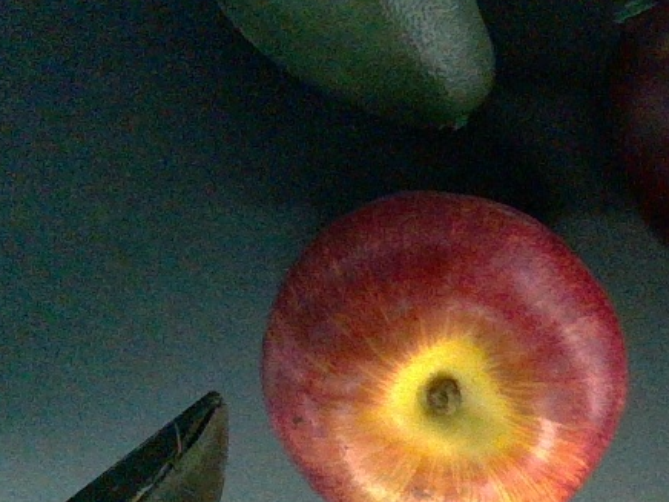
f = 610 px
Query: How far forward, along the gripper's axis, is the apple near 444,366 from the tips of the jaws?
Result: 1.6 centimetres
